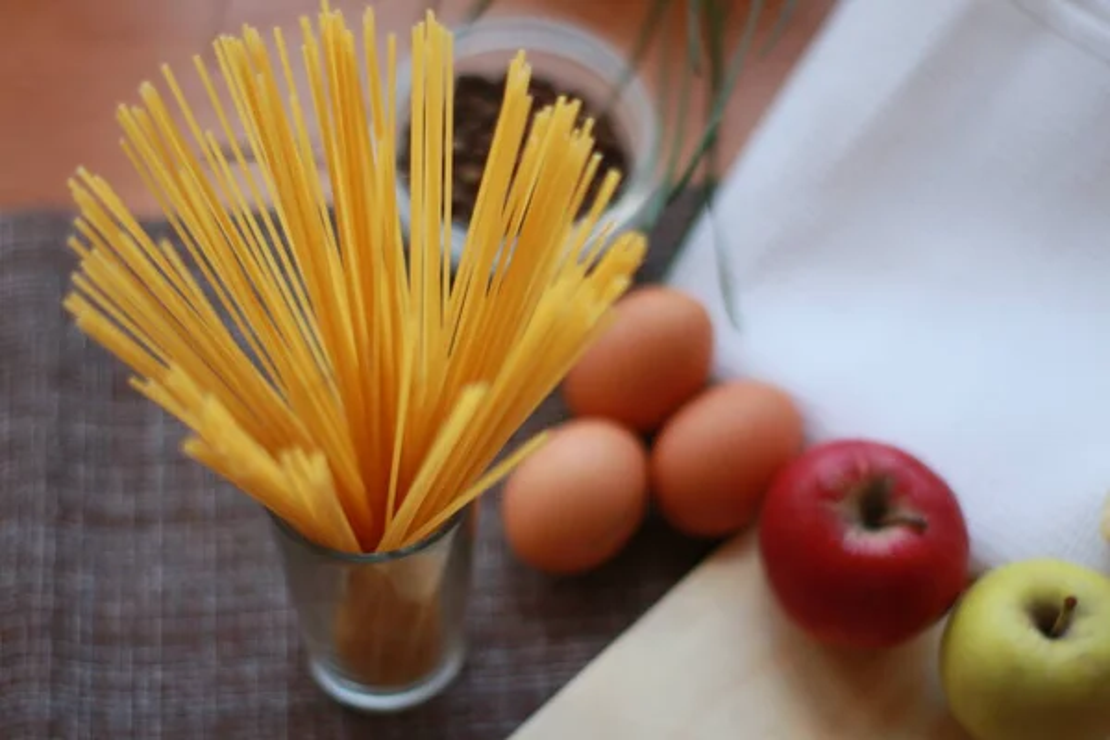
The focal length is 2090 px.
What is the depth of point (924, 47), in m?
0.767
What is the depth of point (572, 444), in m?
0.705
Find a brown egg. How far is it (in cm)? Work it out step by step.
Location: (644, 359)
Edges: (578, 415), (702, 306)
Span in pixels = sqrt((702 - 578)^2 + (415 - 306)^2) = 165 px
Actual span ≈ 5.7 cm
Depth = focal length * actual span / span in pixels = 2090 * 5.7 / 165 = 72.2 cm
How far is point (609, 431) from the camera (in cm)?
71.1
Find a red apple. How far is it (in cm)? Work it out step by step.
Location: (863, 544)
Edges: (777, 474), (946, 611)
Span in pixels = sqrt((946 - 777)^2 + (611 - 474)^2) = 218 px
Actual span ≈ 7.1 cm
Depth = focal length * actual span / span in pixels = 2090 * 7.1 / 218 = 68.1 cm
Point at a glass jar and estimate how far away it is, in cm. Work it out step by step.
Location: (570, 74)
Edges: (402, 61), (659, 147)
Span in pixels = sqrt((659 - 402)^2 + (147 - 61)^2) = 271 px
Actual span ≈ 10.6 cm
Depth = focal length * actual span / span in pixels = 2090 * 10.6 / 271 = 81.7 cm
